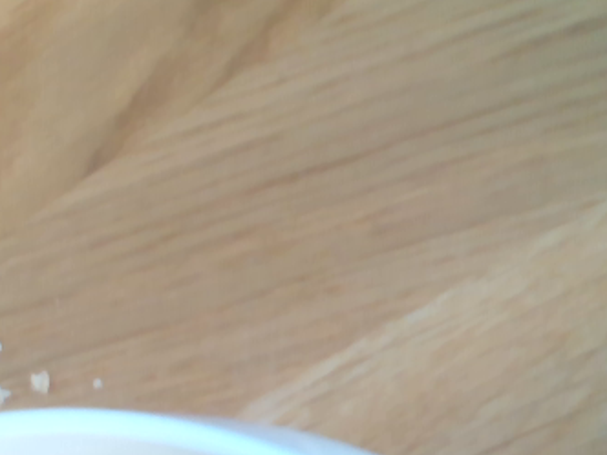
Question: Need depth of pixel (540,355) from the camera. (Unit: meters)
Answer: ~0.17m.

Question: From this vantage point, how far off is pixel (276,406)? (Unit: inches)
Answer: ~7in.

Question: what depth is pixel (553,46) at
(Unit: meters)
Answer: ~0.18m.

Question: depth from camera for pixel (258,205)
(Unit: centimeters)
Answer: ~19cm.

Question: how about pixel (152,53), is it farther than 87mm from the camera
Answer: Yes.

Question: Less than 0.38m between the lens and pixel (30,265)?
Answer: Yes.

